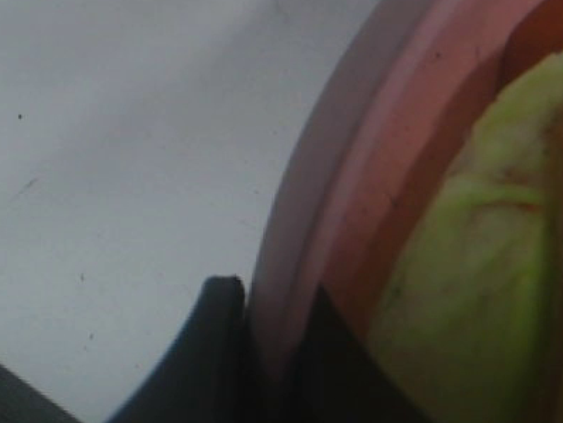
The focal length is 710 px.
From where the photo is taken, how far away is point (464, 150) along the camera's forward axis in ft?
0.40

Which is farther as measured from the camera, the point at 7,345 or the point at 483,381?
the point at 7,345

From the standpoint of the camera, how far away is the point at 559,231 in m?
0.12

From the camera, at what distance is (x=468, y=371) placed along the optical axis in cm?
12.4

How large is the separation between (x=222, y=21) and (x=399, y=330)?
0.557ft

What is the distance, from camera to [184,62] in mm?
259

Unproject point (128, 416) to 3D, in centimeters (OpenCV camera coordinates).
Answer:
(-1.6, 2.2, 7.8)

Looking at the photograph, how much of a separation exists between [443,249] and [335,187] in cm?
4.0

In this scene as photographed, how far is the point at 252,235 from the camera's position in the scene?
301mm

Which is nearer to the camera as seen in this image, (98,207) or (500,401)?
(500,401)

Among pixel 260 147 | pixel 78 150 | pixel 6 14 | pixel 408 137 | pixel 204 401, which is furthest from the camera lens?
pixel 260 147

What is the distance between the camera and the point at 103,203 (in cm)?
26.4

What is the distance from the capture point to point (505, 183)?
119mm

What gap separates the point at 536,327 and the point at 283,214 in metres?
0.05

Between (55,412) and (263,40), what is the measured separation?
0.556 feet

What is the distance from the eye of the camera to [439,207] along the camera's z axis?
0.12 meters

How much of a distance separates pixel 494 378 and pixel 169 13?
178 millimetres

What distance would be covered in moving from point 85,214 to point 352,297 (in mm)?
164

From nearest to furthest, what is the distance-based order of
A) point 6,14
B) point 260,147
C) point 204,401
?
point 204,401, point 6,14, point 260,147

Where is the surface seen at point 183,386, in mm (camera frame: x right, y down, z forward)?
(-11, 20, 83)

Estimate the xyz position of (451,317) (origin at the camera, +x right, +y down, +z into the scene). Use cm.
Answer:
(2.9, 1.8, 12.3)

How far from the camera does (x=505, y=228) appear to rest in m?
0.12

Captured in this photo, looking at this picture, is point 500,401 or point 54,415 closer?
point 500,401
